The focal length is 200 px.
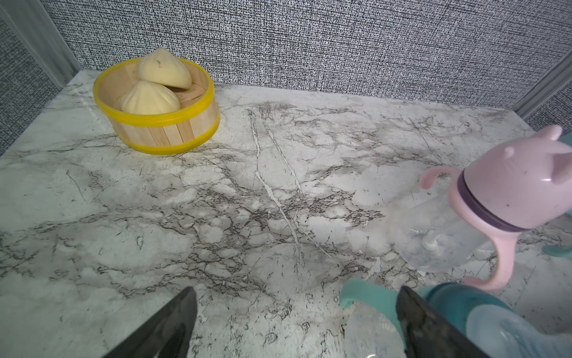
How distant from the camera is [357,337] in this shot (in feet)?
0.70

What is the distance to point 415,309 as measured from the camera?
77 mm

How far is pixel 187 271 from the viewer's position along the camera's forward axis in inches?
8.78

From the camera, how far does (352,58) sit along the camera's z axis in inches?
18.06

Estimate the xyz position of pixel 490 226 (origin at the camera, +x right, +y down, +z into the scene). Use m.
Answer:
(0.175, 0.037, 0.176)

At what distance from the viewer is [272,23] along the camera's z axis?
397mm

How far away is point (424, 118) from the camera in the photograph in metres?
0.47

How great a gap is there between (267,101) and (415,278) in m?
0.38

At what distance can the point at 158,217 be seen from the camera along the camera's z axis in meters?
0.25

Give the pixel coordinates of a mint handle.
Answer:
[365,291]

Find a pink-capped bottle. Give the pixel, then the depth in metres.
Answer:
(510,198), 0.157 metres

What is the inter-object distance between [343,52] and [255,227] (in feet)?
1.35

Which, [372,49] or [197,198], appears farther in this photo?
[372,49]

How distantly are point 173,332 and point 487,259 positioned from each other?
401 mm

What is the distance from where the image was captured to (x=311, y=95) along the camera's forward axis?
17.75 inches

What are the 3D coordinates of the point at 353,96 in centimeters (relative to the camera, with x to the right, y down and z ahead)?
(14.7, -19.2, 47.8)

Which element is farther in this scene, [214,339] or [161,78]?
[161,78]

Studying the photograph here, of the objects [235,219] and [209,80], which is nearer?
[235,219]

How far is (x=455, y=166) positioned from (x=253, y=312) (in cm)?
43.7
